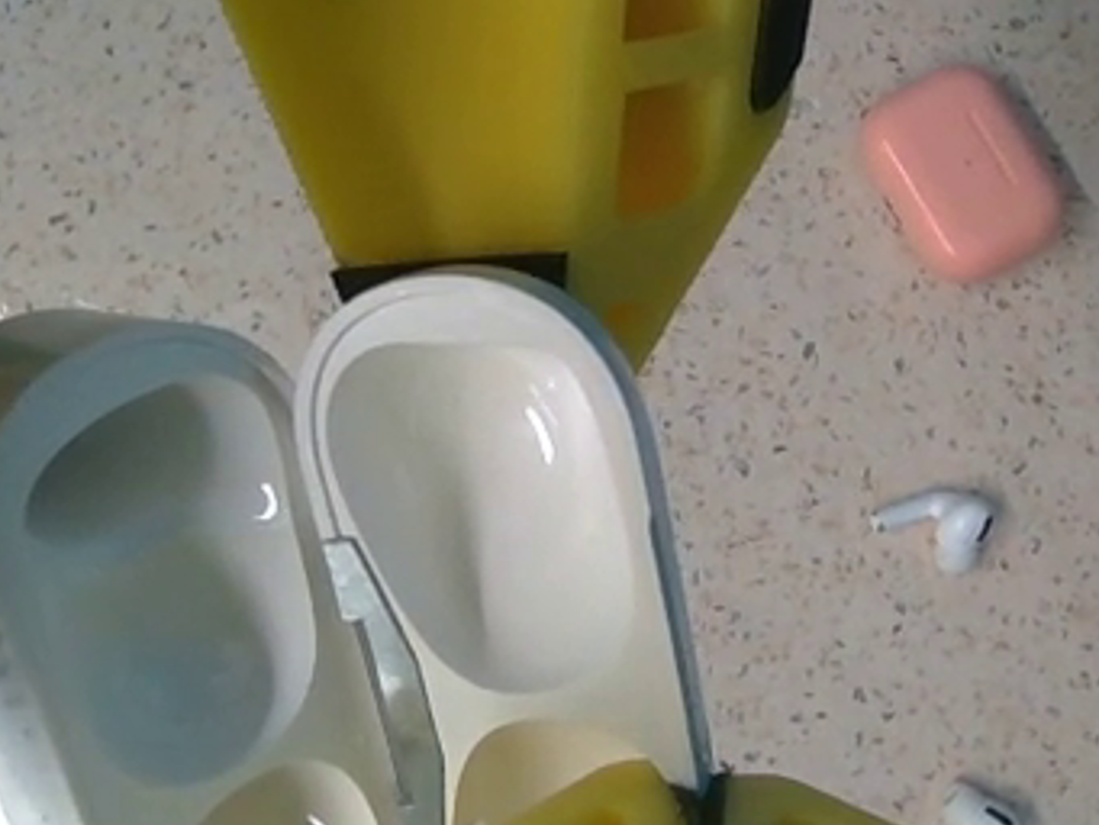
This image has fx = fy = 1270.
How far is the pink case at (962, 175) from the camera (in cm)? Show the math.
Physical span: about 5.7 cm
Endpoints: (910, 88), (1015, 262)
Apparent span = sqrt((1015 - 910)^2 + (262 - 88)^2) = 203 px
Distance = focal length * physical span / apparent span = 1270 * 5.7 / 203 = 35.7 cm
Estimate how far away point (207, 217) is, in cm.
36.8
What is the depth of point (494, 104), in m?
0.09
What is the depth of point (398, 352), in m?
0.08
